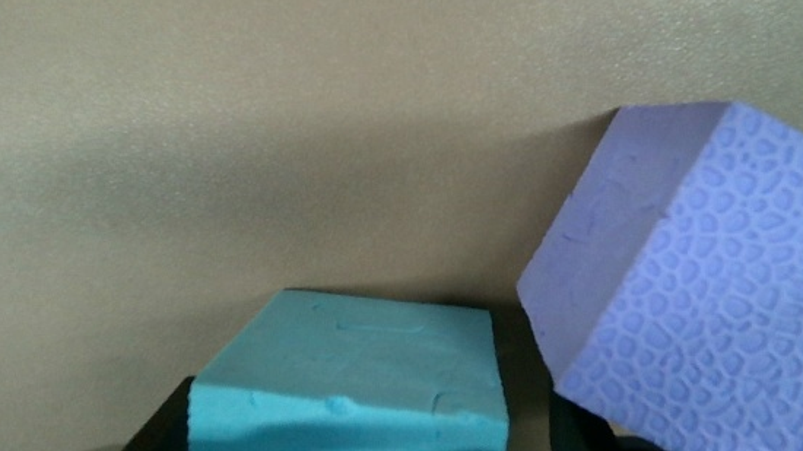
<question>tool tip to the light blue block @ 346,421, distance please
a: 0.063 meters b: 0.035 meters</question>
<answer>a</answer>
